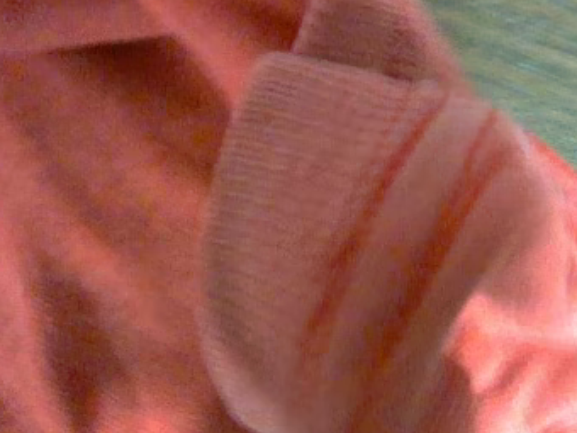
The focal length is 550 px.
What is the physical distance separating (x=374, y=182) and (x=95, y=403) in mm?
93

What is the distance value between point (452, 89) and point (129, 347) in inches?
4.10

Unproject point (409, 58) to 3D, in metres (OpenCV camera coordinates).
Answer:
(0.029, -0.038, 0.131)

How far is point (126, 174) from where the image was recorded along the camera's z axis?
0.14 m

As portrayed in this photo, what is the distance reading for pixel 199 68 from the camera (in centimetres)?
13.7

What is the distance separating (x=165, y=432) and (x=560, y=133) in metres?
0.13

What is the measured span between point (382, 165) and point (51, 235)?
3.26 inches

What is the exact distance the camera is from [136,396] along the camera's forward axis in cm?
14.8

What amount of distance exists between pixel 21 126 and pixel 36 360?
0.06m

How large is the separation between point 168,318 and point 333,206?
0.06 meters

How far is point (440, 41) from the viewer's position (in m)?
0.14

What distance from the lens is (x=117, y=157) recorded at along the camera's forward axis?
14.1 cm

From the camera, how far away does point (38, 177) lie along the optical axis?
0.463 ft

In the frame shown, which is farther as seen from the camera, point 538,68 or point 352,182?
point 538,68

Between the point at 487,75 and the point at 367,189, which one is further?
the point at 487,75

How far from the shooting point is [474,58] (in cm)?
13.8

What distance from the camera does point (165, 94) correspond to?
0.14 meters

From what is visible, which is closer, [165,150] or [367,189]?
[367,189]

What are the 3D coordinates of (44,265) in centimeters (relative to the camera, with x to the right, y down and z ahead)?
(-5.8, 1.2, 14.3)

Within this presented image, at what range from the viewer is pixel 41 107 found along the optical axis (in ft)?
0.46

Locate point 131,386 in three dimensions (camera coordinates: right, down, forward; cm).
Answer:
(-4.0, 4.4, 14.7)
